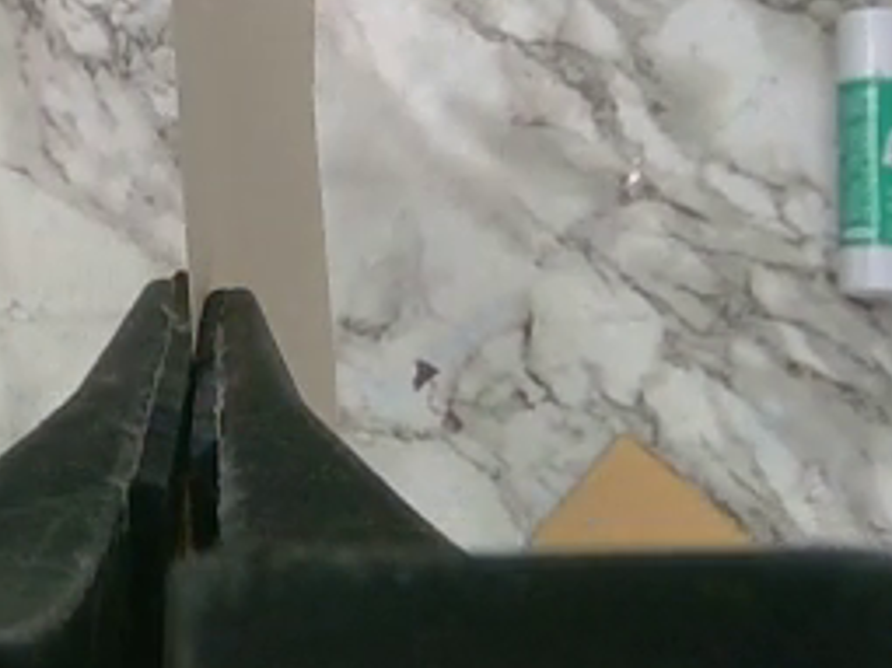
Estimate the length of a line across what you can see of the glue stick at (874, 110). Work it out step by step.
Physical size ~ 8.2 cm
Endpoints: (874, 8), (874, 295)
Size in pixels = 295 - 8 = 287 px
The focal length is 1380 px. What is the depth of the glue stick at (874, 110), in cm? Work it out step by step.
Depth = focal length * physical size / size in pixels = 1380 * 8.2 / 287 = 39.4 cm
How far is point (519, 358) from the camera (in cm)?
41.8
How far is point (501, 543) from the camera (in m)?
0.407
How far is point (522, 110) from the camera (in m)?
0.434
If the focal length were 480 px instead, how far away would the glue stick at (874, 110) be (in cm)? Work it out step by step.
Depth = focal length * physical size / size in pixels = 480 * 8.2 / 287 = 13.7 cm
